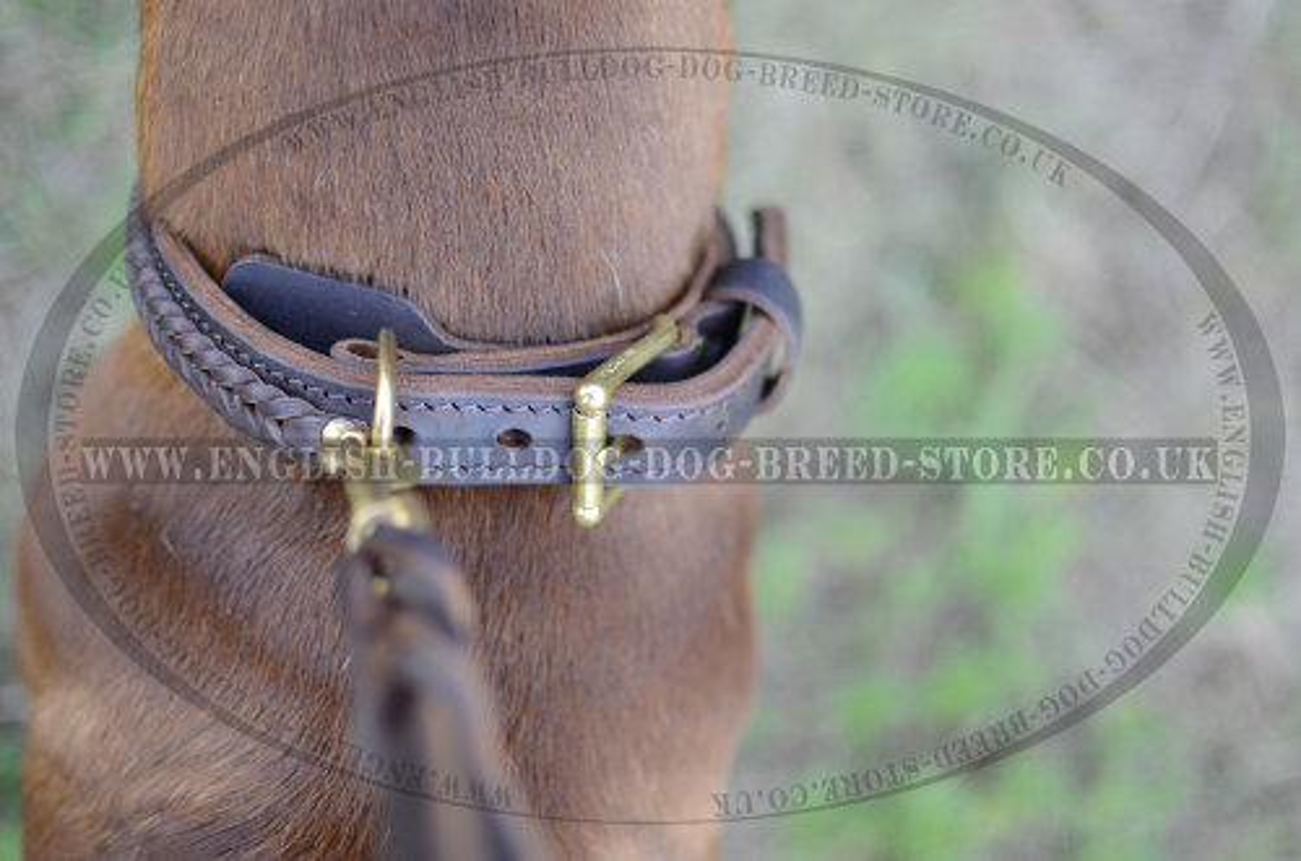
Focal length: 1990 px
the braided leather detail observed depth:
46cm
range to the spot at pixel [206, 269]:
48cm
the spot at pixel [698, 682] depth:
54cm
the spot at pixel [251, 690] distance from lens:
49cm
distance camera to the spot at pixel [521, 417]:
46cm
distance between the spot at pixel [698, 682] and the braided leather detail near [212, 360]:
16cm
